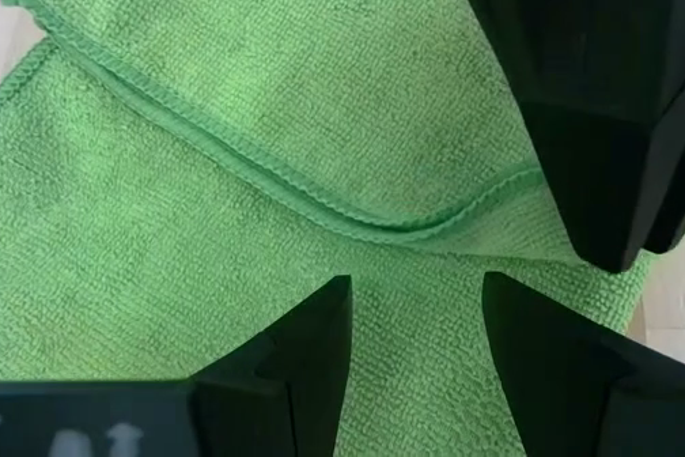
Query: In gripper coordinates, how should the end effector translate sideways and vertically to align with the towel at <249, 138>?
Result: Left 5.0 centimeters, up 3.1 centimeters.
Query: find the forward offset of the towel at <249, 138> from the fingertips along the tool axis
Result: 4.1 centimeters.
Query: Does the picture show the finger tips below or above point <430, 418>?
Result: Above.
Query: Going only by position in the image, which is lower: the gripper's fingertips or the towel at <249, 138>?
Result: The gripper's fingertips.
